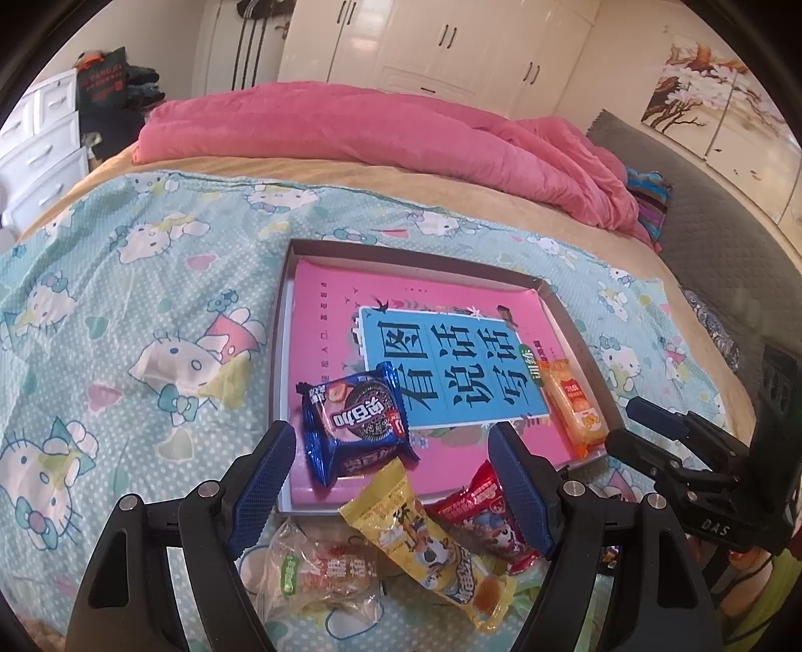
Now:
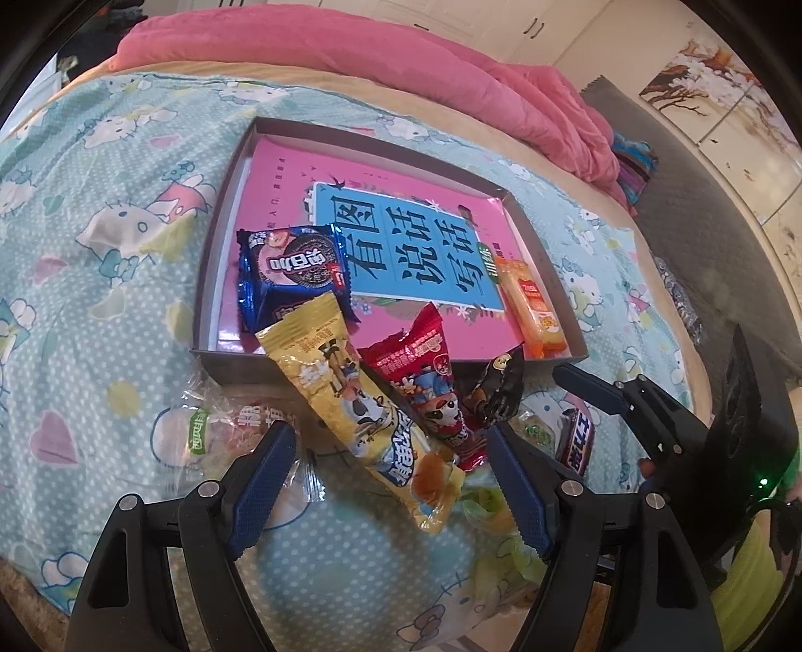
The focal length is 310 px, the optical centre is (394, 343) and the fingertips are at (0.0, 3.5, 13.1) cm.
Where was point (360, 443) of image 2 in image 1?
[430, 579]
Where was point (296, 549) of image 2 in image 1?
[371, 649]
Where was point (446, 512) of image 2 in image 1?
[501, 613]
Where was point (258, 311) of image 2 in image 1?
[328, 465]
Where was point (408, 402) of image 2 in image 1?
[468, 535]
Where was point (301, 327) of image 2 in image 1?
[375, 497]
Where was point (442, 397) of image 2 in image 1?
[497, 528]
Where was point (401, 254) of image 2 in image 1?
[450, 378]
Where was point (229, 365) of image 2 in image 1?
[309, 518]
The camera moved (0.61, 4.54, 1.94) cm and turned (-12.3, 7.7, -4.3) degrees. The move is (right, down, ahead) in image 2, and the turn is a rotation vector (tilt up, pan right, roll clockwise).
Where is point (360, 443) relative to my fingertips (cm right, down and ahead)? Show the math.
Match in image 1: (430, 579)
Lens distortion: too large to triangulate
Depth ~ 11.6 cm
Right of the camera ~ -1.3 cm
Down from the camera ~ 3.9 cm
Offset = (right, down, depth) - fingertips = (-1.3, 3.9, 11.6) - (0.0, 3.5, 13.1) = (-1.3, 0.4, -1.5) cm
Between the fingers? yes
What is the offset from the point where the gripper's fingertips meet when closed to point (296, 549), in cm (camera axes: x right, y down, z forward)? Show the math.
Match in image 1: (371, 649)
Lens distortion: too large to triangulate
Depth ~ 12.3 cm
Right of the camera ~ -4.9 cm
Down from the camera ~ 10.2 cm
Offset = (right, down, depth) - fingertips = (-4.9, 10.2, 12.3) - (0.0, 3.5, 13.1) = (-4.9, 6.7, -0.8) cm
Between the fingers? no
